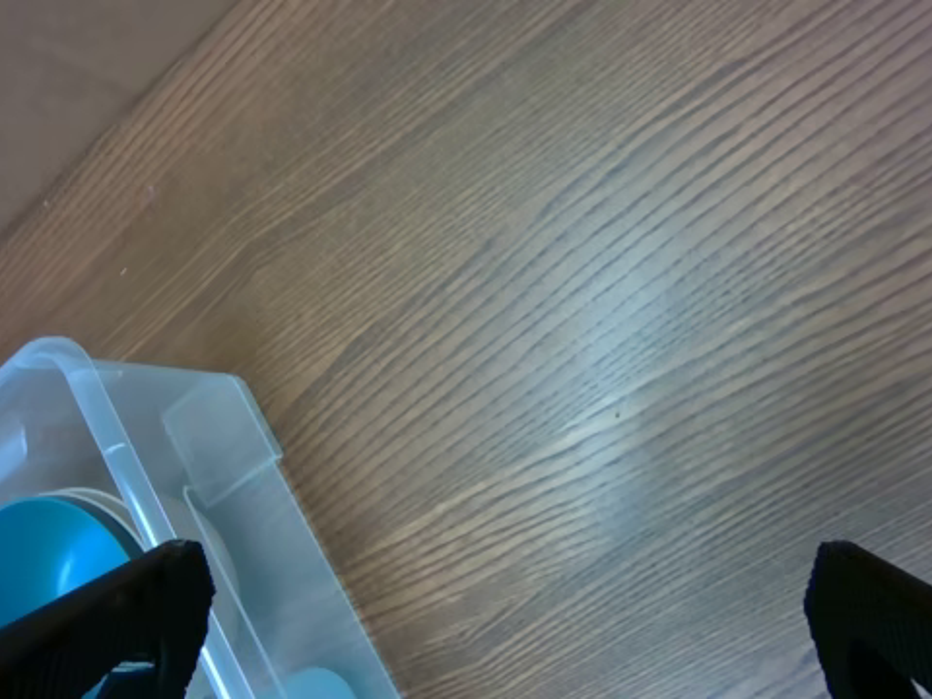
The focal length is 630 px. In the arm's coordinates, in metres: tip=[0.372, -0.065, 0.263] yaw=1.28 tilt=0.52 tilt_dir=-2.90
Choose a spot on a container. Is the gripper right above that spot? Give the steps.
Container: at (84, 406)
Going straight down, the gripper lands at: (636, 416)
Offset right in the image ~ -0.252 m
Offset up in the image ~ 0.009 m
Image right, in the arm's axes = (cos(yaw), sin(yaw)) = (cos(1.28), sin(1.28)) = (0.287, 0.958)
Image up, in the arm's axes = (-sin(yaw), cos(yaw)) = (-0.958, 0.287)
Move = offset right * image right + offset up * image up = -0.252 * (0.287, 0.958) + 0.009 * (-0.958, 0.287) = (-0.081, -0.239) m
Target = tip + move = (0.372, -0.065) + (-0.081, -0.239) = (0.291, -0.304) m
Length of the move = sqrt((-0.081)**2 + (-0.239)**2) = 0.252 m
Lined up (within 0.02 m)? 0.252 >= 0.02, so no
